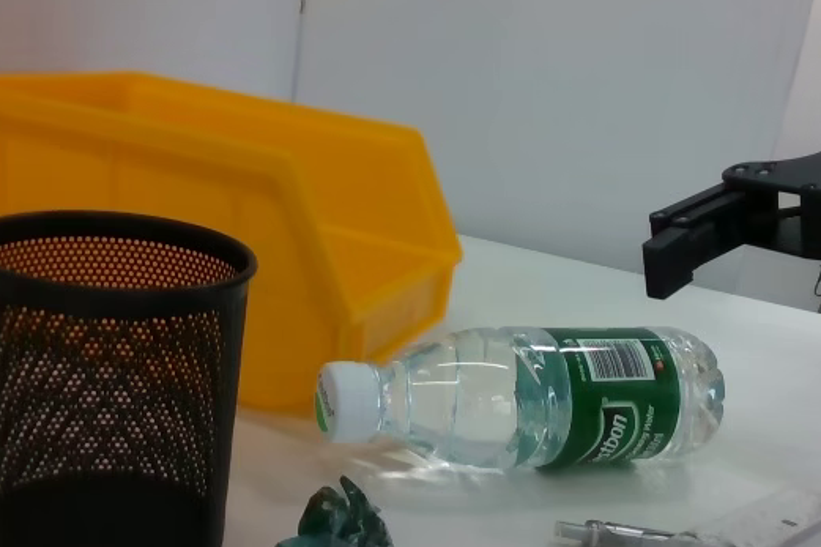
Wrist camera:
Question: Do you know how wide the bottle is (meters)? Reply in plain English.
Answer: In reality, the bottle is 0.058 meters wide.

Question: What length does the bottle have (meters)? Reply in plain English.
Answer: The physical length of the bottle comes to roughly 0.177 meters.

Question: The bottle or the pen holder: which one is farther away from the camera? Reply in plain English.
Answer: From the camera's viewpoint, the farther of the bottle and the pen holder is the bottle.

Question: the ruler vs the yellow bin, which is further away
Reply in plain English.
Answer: Between the ruler and the yellow bin, the one lying at greater depth is the yellow bin.

